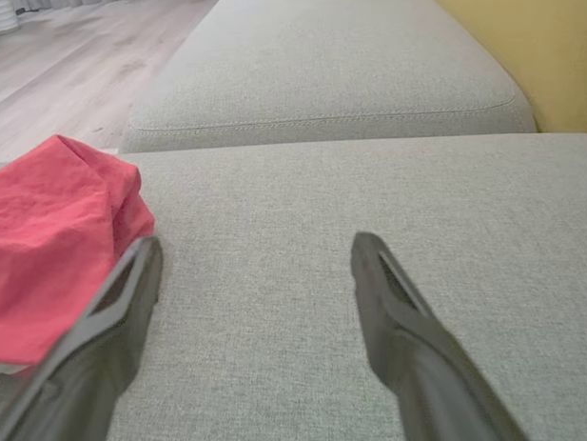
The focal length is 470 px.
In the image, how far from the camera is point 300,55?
69.1 centimetres

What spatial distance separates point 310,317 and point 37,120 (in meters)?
1.640

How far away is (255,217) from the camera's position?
33.3 centimetres

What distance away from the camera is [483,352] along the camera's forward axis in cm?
23.7

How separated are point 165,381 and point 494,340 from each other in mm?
164

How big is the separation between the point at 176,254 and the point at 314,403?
136 mm

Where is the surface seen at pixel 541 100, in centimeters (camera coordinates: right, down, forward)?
(31.7, -15.4, 62.6)

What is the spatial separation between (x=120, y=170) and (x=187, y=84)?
430 millimetres

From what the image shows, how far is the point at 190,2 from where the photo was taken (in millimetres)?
3012

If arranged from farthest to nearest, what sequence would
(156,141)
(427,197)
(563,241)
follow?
(156,141)
(427,197)
(563,241)

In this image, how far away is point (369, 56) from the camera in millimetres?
674

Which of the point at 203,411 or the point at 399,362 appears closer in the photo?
the point at 399,362

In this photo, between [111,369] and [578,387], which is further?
[578,387]

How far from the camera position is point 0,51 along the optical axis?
2444 millimetres

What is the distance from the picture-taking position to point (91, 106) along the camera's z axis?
163.1 centimetres

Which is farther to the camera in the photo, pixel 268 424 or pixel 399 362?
pixel 268 424

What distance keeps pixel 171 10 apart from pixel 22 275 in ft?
10.195

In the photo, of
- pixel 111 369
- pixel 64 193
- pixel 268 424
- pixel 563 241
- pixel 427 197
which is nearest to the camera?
pixel 111 369

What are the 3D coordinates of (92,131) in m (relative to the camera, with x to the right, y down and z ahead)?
(-0.642, -0.283, 1.444)

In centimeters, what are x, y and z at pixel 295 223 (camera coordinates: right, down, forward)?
(0.1, 0.2, 32.5)

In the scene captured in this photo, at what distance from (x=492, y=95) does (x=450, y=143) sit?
0.208m

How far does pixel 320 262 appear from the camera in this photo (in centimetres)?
29.1

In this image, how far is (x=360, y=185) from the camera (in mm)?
368
